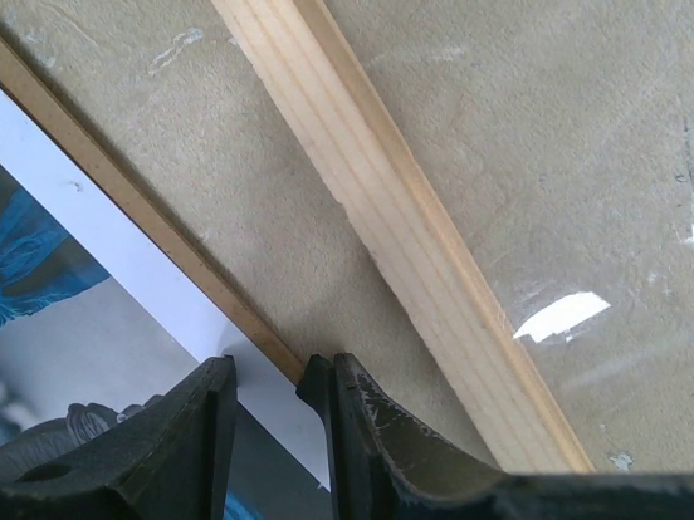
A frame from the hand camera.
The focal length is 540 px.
Q: Between the surface at 313,418 and the surface at 473,63, what's closest to the camera? Answer in JSON.
A: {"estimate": "surface at 473,63"}
Q: From the camera's point of view, is the surface at 436,54 or the surface at 33,395 farther away? Answer in JSON.
A: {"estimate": "surface at 33,395"}
Q: Can you see whether the surface at 50,476 or the surface at 513,143 is farther from the camera? Answer in JSON.
A: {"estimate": "surface at 513,143"}
Q: Find the distance between the surface at 324,265 and the camera. I need it in cm. Answer in JSON.
A: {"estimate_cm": 14.4}
Q: Estimate the distance that separates the surface at 473,63 and the surface at 436,54. I need it in cm. Answer in JSON.
A: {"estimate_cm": 0.9}
